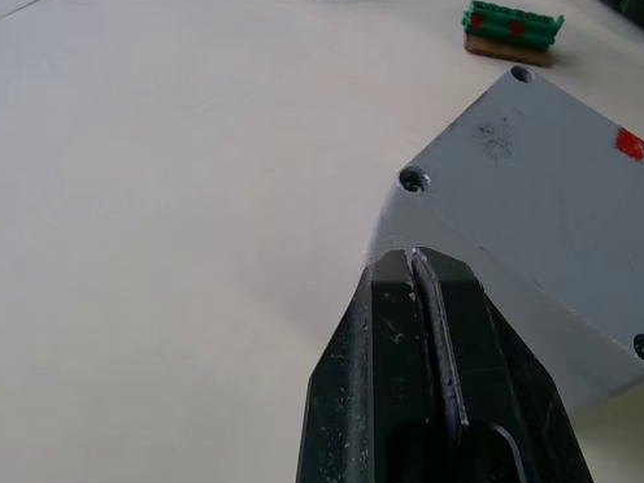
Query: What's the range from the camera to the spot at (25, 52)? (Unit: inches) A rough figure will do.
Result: 8 in
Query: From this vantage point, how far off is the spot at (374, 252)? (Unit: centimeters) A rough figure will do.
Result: 13 cm
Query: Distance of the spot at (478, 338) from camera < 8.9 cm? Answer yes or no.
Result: Yes
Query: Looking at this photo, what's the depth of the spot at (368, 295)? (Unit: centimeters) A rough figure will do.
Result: 7 cm
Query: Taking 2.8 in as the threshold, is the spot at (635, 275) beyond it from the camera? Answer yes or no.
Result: Yes
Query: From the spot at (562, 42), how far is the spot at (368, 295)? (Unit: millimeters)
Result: 256 mm
